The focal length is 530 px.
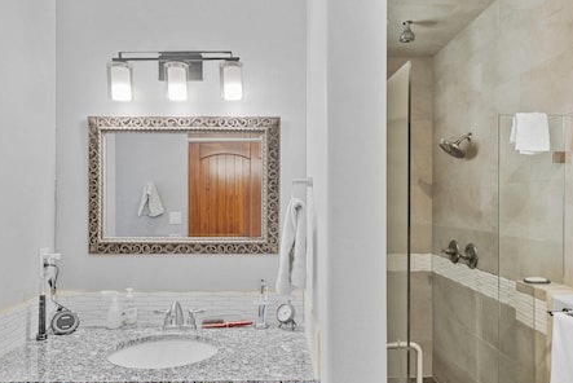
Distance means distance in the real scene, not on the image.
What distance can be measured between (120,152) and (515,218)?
5.89ft

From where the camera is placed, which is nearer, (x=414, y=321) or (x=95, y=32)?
(x=95, y=32)

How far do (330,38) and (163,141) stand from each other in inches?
47.6

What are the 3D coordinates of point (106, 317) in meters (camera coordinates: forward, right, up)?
(2.46, -0.83, -0.58)

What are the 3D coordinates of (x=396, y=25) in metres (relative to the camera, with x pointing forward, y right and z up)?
(3.01, 0.62, 0.93)

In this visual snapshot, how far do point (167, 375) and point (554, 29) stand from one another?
204cm

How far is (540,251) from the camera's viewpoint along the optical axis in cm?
222

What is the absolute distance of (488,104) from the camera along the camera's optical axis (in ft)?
9.39

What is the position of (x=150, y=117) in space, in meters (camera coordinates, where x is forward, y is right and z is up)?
(2.54, -0.65, 0.35)

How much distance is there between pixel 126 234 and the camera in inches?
99.3

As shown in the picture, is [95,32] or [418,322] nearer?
[95,32]

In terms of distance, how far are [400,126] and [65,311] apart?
170cm

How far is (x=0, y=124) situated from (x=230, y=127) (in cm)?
97

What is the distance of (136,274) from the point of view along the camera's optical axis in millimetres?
2538

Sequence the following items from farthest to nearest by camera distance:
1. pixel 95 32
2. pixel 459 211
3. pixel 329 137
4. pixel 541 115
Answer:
pixel 459 211, pixel 95 32, pixel 541 115, pixel 329 137

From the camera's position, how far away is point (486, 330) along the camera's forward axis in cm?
264

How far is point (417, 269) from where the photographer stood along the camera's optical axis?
369 centimetres

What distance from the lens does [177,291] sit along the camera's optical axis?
2538 millimetres

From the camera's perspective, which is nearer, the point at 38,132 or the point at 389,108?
the point at 389,108

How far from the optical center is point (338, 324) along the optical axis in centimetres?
157

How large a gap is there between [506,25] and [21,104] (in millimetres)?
2262

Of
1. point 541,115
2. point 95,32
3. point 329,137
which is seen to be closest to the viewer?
point 329,137

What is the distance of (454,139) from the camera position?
332cm
